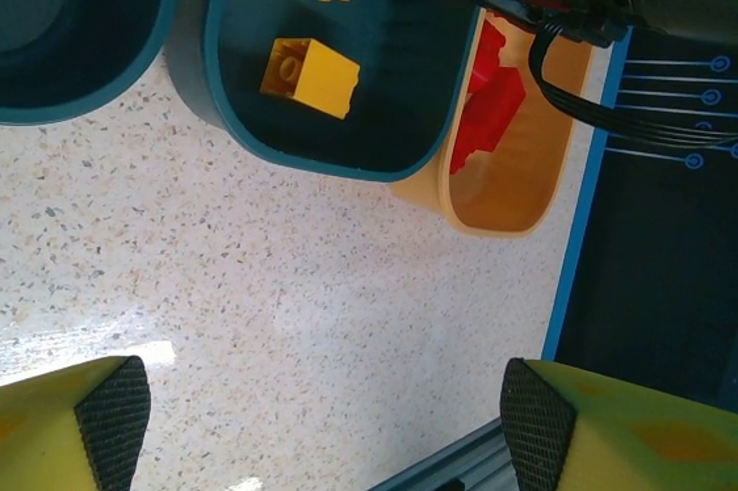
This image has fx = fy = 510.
What's the planar correction from the current tool axis to the yellow brick at x=307, y=72? I'd say 1.0cm left and 1.0cm up.
How much approach distance remains between the fingertips and the yellow brick at x=307, y=72? Roughly 19.4cm ahead of the tips.
